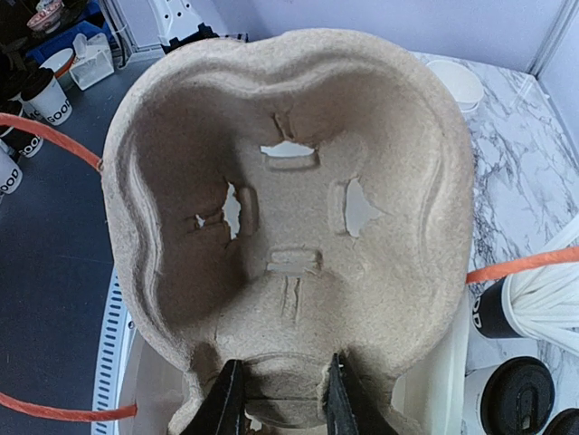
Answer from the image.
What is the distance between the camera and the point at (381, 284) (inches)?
3.8
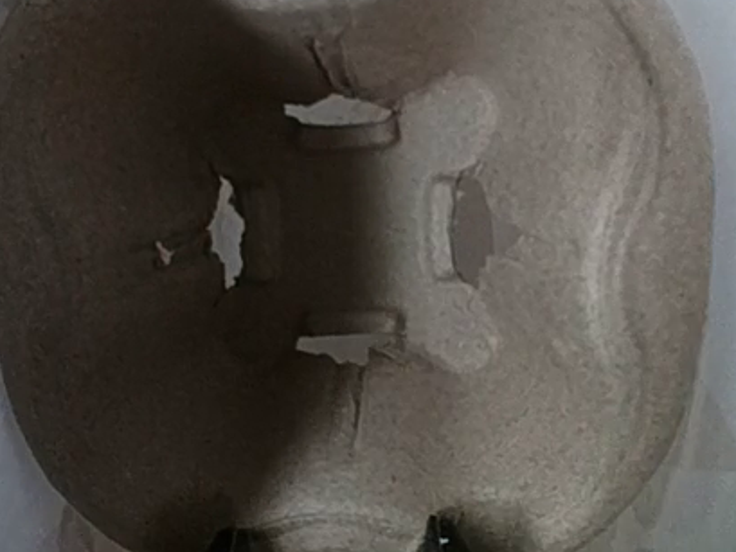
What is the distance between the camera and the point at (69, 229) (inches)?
3.4
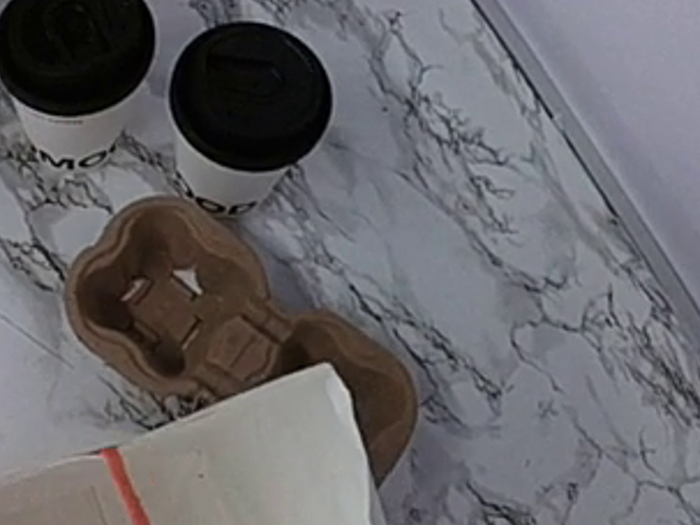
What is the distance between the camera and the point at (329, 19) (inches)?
23.2
